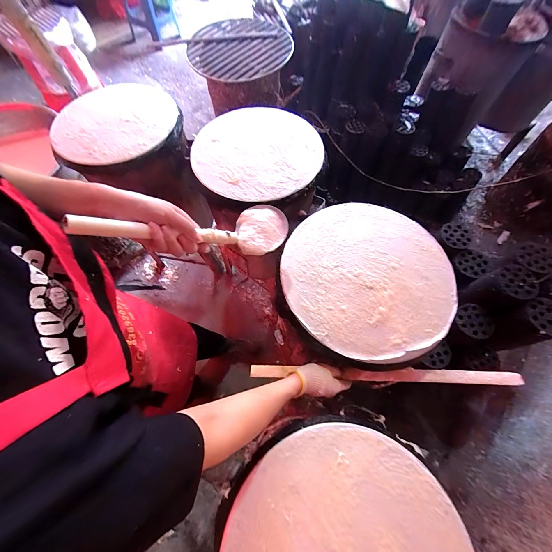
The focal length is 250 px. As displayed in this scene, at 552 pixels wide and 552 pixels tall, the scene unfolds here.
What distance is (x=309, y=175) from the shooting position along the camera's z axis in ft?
2.266

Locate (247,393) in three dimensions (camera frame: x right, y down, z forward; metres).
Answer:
(-0.047, 0.194, 0.415)

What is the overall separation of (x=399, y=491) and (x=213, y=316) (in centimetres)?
118.3

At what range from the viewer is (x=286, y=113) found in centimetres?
81.6

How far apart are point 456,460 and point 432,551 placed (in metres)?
0.940

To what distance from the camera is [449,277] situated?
0.566 m

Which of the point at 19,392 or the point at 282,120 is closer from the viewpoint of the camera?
the point at 19,392

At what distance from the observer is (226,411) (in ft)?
1.203

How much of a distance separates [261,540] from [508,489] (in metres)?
0.998

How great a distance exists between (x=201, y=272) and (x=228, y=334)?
405 mm

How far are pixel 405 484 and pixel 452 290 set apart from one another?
38.6 cm

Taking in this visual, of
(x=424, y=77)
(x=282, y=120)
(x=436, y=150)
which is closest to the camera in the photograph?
(x=282, y=120)

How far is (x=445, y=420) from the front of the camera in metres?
1.161

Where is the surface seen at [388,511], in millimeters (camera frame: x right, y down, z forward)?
(174, 364, 389)

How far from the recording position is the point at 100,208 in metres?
0.314

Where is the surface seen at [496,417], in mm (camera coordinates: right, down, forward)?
(933, 601, 1067)

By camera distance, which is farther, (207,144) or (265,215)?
(207,144)

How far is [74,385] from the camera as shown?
219mm

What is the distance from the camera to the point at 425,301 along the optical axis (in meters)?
0.537

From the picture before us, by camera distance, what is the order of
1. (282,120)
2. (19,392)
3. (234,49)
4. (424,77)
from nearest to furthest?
(19,392), (282,120), (234,49), (424,77)

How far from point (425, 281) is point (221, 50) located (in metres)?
1.039

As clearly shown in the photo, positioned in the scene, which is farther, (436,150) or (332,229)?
(436,150)

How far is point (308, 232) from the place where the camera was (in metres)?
0.596
